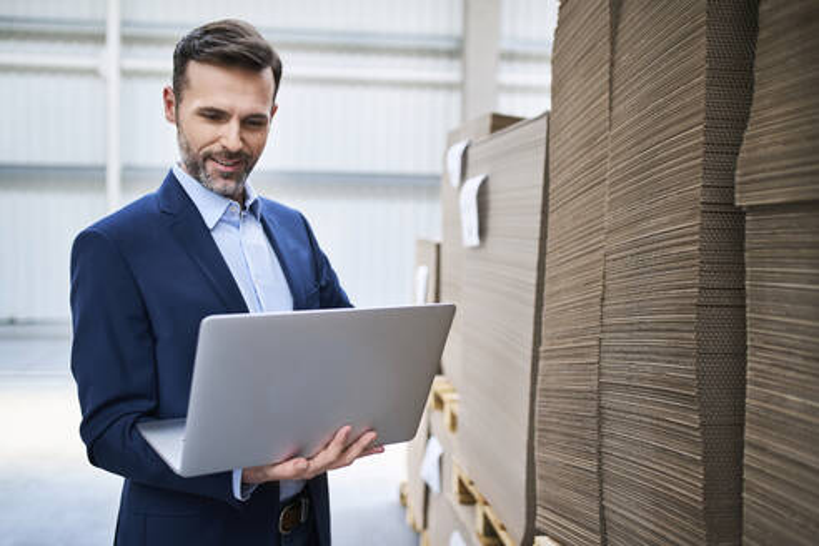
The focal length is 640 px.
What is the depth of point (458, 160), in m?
2.096
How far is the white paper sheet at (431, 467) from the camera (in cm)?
243.6
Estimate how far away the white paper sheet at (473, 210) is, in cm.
181.6
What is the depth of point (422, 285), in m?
2.766
